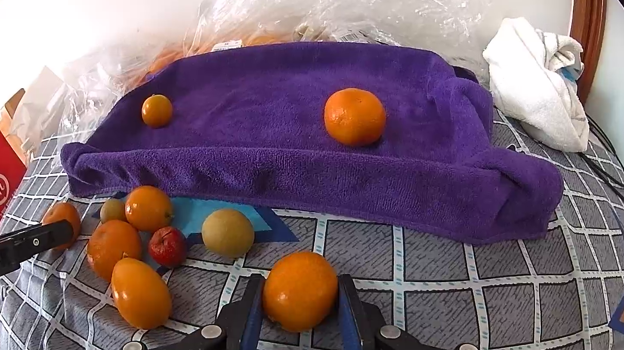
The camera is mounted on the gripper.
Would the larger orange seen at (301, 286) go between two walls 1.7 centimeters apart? No
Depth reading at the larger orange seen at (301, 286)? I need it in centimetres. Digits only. 10.1
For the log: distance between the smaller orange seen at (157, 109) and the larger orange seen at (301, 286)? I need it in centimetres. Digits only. 22.5
